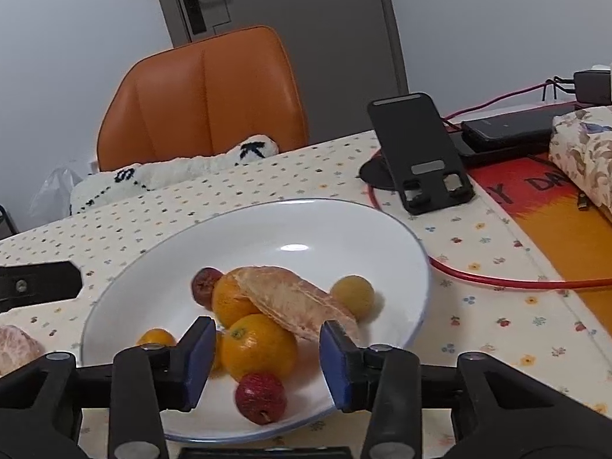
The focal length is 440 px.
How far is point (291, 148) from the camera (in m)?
0.712
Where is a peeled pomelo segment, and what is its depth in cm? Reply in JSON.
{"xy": [294, 299], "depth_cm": 21.6}
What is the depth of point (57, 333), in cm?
32.0
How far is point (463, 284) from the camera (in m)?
0.254
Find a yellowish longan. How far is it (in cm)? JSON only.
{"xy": [353, 297], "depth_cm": 23.4}
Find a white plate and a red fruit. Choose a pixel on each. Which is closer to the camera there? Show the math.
White plate: pixel (392, 247), depth ≈ 25.6 cm
Red fruit: pixel (260, 397), depth ≈ 18.8 cm
Comparison: 18.8 < 25.6
Closer to the camera: red fruit
